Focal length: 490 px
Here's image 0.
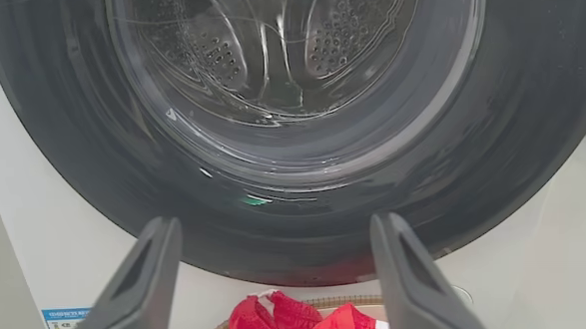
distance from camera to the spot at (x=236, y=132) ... 0.463 m
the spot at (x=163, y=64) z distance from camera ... 0.419 m
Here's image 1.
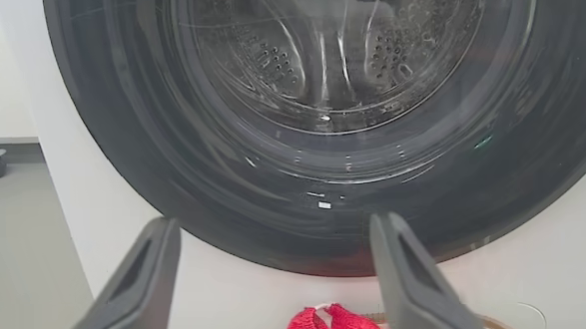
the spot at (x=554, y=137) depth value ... 0.406 m
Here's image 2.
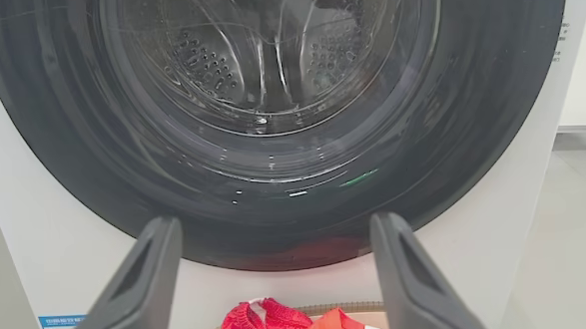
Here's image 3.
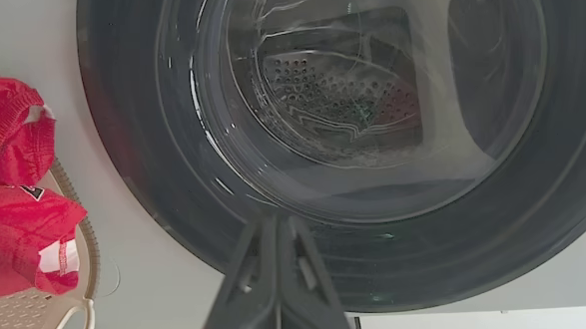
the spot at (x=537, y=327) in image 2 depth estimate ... 0.721 m
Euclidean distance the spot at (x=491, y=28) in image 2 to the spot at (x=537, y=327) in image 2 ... 0.506 m
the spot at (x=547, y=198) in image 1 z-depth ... 0.419 m
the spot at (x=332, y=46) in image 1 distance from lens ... 0.446 m
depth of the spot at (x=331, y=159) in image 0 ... 0.462 m
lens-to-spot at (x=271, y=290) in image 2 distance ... 0.543 m
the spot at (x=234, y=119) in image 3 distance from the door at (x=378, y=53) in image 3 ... 0.148 m
